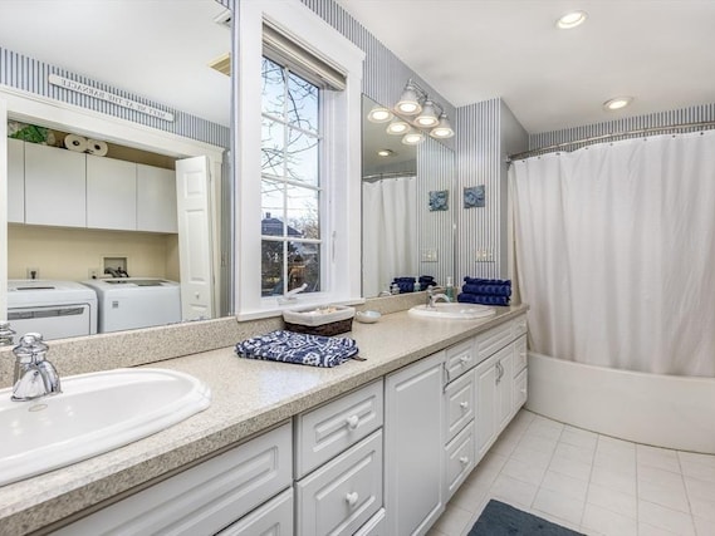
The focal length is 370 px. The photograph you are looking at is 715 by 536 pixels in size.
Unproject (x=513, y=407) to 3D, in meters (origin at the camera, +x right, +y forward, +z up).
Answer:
(1.01, 2.44, -0.91)

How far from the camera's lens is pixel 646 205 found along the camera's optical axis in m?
2.54

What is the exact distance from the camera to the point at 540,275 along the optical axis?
292 cm

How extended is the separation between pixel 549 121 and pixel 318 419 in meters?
3.41

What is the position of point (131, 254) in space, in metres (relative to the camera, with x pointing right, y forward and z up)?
(-0.66, 1.07, 0.04)

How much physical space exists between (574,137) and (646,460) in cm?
268

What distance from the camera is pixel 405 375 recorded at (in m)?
1.27

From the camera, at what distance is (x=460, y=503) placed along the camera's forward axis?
1.81m

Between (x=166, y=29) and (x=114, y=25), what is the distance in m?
0.17

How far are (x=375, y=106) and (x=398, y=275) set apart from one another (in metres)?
1.03

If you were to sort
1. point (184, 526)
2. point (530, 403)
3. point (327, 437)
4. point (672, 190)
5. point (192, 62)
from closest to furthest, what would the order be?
point (184, 526) → point (327, 437) → point (192, 62) → point (672, 190) → point (530, 403)

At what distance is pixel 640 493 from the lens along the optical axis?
1.91 m

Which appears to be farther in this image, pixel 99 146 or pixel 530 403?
pixel 530 403

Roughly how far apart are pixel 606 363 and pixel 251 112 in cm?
281

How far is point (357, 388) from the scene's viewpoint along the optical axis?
1055 mm

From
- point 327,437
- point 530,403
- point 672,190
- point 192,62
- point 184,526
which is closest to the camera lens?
point 184,526

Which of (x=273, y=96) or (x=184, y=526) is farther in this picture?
(x=273, y=96)

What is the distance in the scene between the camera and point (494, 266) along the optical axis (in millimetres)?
2856

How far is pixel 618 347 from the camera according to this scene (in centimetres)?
264

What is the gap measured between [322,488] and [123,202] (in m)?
0.96

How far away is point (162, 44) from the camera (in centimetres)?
115

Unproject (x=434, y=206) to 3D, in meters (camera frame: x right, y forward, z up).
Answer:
(0.57, 2.78, 0.46)
